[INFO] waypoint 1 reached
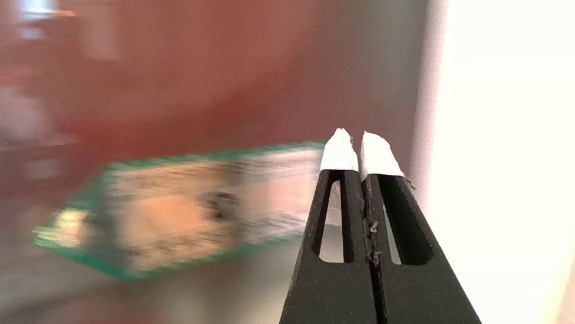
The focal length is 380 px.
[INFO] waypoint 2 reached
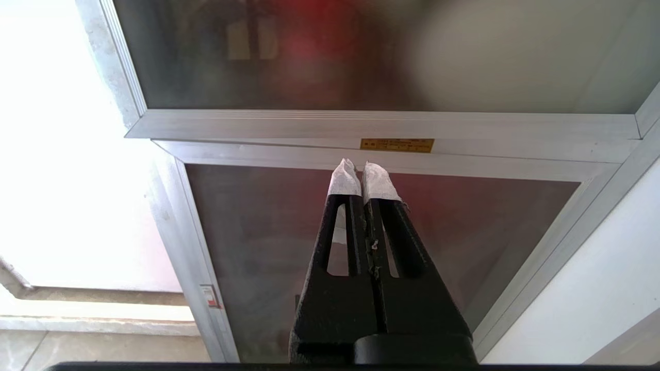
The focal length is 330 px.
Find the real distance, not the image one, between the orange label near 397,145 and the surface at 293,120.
4.9 inches.
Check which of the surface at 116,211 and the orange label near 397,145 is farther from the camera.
The surface at 116,211.
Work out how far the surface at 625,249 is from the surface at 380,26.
17.8 inches.
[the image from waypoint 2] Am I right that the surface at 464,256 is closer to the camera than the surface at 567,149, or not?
No.
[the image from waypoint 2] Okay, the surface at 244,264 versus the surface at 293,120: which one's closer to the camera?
The surface at 293,120.
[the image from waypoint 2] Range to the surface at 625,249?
17.8 inches.
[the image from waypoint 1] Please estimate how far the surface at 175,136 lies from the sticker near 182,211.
2.6 inches.
